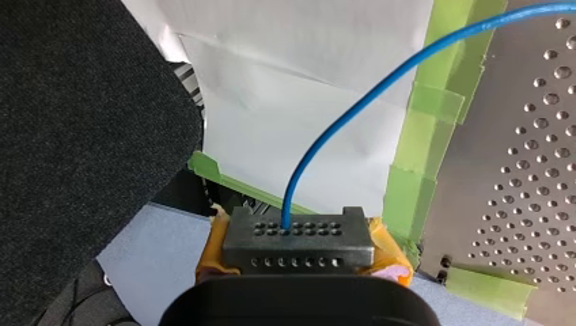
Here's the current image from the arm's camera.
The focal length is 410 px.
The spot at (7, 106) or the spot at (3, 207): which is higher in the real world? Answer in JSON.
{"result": "spot at (3, 207)"}

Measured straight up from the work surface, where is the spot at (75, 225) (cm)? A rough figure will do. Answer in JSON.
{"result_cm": 18}

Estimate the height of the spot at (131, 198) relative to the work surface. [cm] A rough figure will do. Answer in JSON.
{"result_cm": 12}

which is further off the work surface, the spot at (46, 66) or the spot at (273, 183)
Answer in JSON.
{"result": "spot at (46, 66)"}

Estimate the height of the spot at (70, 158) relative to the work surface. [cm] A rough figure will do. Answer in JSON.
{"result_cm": 14}

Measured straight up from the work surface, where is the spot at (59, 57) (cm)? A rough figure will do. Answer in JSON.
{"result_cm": 9}

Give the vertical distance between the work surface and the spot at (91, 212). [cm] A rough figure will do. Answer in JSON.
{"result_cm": 16}

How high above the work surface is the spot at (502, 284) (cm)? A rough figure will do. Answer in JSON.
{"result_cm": 0}

